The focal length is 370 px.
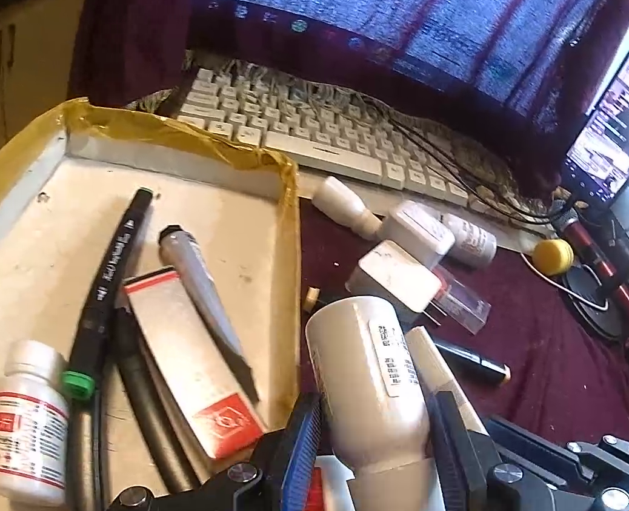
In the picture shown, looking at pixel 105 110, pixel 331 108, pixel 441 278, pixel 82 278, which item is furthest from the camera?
pixel 331 108

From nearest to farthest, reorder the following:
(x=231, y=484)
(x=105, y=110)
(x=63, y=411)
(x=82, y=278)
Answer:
(x=231, y=484) → (x=63, y=411) → (x=82, y=278) → (x=105, y=110)

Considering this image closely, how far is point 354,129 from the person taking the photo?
13.30 inches

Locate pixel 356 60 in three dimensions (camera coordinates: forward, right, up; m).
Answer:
(0.325, 0.033, 0.191)

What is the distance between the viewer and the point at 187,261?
6.97 inches

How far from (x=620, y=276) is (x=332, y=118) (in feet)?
1.152

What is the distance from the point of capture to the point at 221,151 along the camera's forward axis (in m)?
0.247

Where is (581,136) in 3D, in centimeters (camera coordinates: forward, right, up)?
(29.5, 26.3, 13.4)

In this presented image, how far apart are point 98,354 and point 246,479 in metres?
0.090

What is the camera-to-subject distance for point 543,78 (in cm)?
31.9

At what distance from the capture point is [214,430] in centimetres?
12.3

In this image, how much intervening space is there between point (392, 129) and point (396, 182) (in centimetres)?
8.2

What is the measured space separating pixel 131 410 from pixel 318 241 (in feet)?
0.544

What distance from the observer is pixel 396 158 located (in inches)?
13.22

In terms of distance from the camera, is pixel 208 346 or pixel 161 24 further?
pixel 161 24

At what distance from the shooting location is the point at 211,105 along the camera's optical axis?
0.959ft

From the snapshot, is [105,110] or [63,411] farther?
[105,110]

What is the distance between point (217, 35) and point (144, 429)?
316 mm

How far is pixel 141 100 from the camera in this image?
0.261m

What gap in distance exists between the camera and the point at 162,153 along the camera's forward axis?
9.48 inches

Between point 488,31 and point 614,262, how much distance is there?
1.102ft

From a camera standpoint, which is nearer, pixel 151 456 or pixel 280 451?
pixel 280 451

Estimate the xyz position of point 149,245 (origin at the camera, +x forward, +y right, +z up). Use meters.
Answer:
(0.208, -0.099, 0.008)
